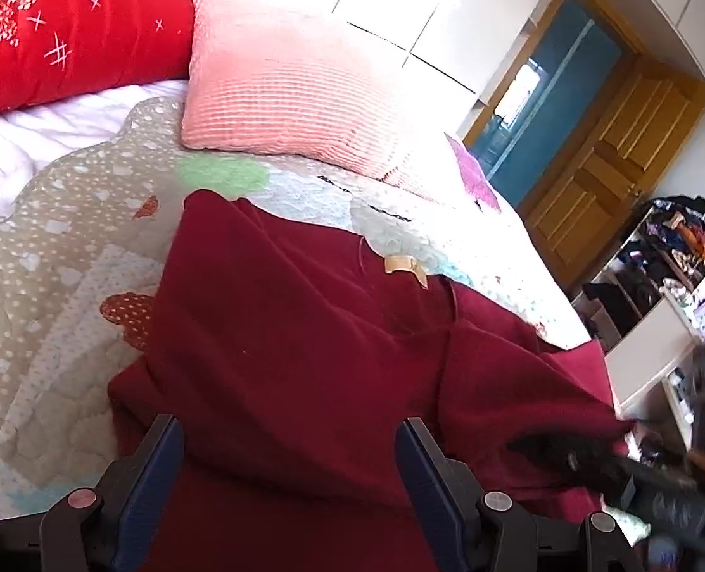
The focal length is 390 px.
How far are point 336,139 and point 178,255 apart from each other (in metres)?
0.279

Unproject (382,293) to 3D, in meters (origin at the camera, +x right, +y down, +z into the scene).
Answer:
(0.024, 0.005, 0.306)

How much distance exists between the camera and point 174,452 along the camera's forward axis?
94 mm

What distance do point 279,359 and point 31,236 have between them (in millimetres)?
169

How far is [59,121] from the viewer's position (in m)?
0.294

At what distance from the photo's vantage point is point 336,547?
13.6cm

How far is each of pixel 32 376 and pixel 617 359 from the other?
1905 mm

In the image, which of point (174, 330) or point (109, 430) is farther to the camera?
point (174, 330)

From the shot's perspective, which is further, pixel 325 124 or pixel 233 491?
pixel 325 124

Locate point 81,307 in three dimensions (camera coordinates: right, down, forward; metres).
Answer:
(-0.138, 0.008, 0.165)

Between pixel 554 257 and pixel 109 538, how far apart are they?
9.704 feet

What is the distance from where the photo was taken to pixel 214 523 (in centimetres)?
12.0

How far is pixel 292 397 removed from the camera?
6.41 inches

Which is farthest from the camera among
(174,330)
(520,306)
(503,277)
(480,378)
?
(503,277)

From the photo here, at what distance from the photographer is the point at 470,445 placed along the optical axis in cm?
18.9

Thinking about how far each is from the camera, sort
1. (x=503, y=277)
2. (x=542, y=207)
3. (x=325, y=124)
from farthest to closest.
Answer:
1. (x=542, y=207)
2. (x=503, y=277)
3. (x=325, y=124)

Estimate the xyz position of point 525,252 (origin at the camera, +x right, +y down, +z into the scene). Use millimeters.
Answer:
(319, -67, 669)

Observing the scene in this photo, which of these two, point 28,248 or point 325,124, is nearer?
point 28,248

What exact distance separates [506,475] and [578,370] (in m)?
0.145

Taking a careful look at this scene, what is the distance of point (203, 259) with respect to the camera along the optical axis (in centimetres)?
19.4

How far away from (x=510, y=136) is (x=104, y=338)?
3.315m

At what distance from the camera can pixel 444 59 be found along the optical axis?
170.6 centimetres

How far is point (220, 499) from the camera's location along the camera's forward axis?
129mm
